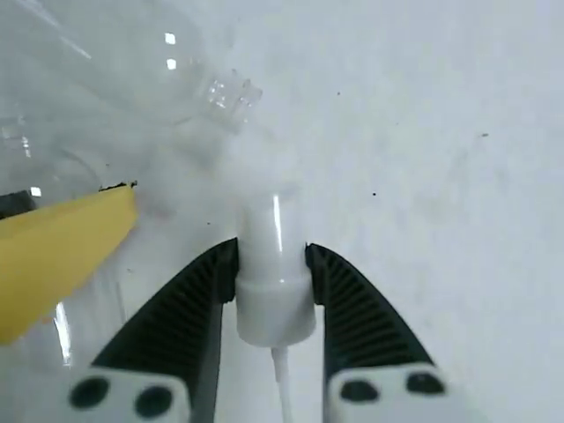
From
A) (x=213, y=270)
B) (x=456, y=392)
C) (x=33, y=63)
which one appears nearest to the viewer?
(x=456, y=392)

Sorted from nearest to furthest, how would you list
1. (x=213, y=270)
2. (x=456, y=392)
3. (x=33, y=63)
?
(x=456, y=392) < (x=213, y=270) < (x=33, y=63)

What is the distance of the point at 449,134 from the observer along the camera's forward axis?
0.18 m

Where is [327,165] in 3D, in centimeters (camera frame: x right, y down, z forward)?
(1.6, -2.1, 17.5)

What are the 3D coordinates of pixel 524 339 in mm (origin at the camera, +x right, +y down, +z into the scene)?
(109, 59, 185)

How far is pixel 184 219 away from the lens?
0.17 metres

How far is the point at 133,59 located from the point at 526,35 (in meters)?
0.17

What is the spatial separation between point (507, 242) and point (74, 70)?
204mm

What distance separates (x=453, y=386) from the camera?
0.08m

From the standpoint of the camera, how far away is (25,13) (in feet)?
0.53

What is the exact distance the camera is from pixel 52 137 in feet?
0.55

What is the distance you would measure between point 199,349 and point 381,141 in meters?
0.12

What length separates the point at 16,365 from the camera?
0.17 metres

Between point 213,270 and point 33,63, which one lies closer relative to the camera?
point 213,270

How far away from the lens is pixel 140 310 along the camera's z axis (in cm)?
9.8

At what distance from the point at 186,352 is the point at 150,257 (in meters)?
0.09

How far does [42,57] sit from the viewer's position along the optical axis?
0.540ft

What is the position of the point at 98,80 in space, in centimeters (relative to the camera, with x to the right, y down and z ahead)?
(-8.0, -5.5, 16.7)

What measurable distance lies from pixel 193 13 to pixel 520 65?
146 millimetres

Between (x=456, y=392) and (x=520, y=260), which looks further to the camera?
(x=520, y=260)

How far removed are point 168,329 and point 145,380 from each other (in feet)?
0.06

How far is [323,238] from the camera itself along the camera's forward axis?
177 mm

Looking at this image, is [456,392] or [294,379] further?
[294,379]
